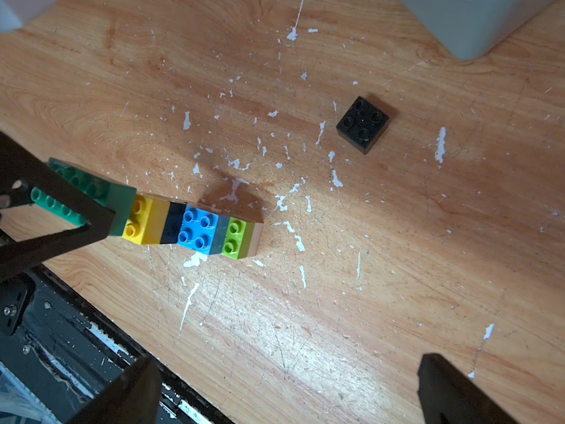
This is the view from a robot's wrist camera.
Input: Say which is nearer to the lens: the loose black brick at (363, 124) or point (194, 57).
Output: the loose black brick at (363, 124)
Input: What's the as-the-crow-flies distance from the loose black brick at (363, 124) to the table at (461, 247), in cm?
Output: roughly 12.1 centimetres
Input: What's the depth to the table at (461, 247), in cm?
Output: roughly 22.3 centimetres
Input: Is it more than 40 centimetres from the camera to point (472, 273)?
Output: no
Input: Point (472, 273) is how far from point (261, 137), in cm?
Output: roughly 21.6 centimetres
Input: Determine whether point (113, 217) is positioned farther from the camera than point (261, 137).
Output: no
